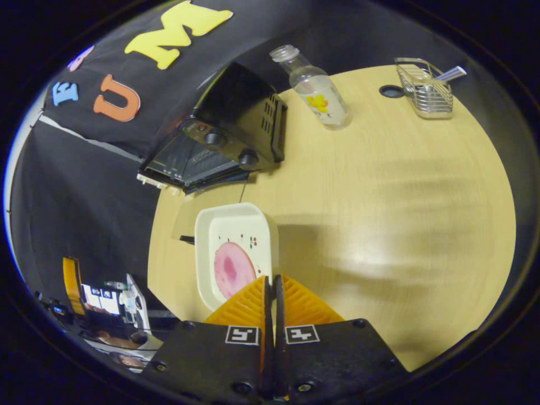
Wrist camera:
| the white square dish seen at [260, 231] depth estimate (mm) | 164 |
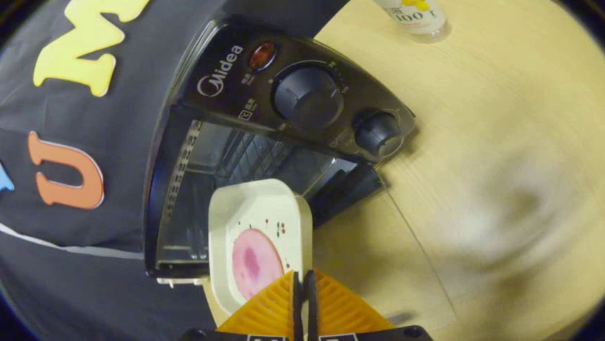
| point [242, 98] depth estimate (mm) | 101 |
